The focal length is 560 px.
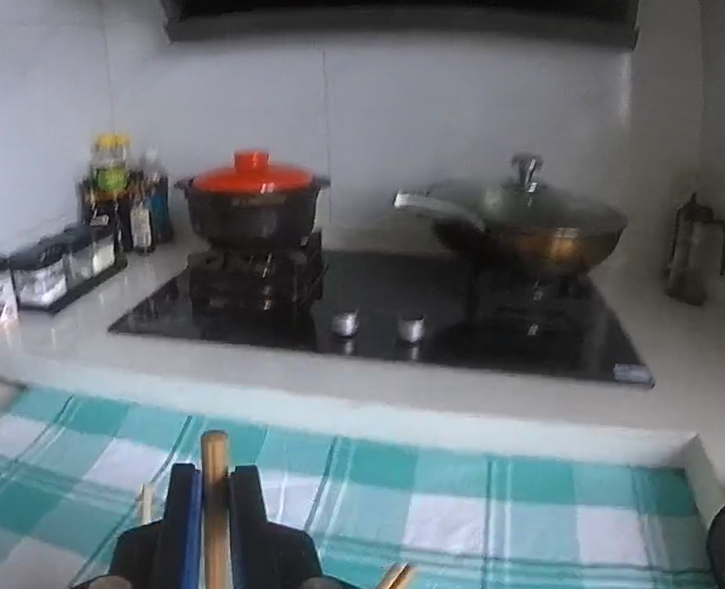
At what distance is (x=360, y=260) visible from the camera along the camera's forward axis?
1.05m

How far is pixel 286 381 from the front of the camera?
2.113ft

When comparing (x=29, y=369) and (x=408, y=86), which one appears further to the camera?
(x=408, y=86)

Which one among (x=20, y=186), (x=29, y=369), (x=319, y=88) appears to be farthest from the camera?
(x=319, y=88)

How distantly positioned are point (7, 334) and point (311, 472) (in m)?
0.52

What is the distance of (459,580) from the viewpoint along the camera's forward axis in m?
0.45

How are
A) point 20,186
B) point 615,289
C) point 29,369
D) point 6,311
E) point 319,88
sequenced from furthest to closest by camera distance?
point 319,88 > point 615,289 > point 20,186 > point 6,311 > point 29,369

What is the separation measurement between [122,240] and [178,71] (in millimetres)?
386

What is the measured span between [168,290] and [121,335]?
0.542ft

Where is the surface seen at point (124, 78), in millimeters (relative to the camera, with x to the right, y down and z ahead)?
(-499, -490, 1093)

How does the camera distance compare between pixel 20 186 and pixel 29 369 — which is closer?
pixel 29 369

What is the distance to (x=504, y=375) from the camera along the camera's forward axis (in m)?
0.68

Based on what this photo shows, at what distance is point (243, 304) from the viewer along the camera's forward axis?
0.84 m

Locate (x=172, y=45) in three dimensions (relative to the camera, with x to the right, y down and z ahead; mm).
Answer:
(-374, -539, 1062)

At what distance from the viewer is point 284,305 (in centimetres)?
84.2

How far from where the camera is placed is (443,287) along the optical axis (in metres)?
0.94

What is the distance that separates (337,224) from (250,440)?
2.067 feet

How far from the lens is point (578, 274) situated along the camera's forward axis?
76.8cm

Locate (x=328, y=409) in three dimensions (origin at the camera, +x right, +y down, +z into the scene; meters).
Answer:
(-0.036, 0.128, 0.618)

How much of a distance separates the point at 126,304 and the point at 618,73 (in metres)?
1.02

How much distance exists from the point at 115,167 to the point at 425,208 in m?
0.74

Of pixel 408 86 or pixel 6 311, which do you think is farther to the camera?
pixel 408 86

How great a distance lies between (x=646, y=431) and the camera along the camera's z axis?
57.1 centimetres
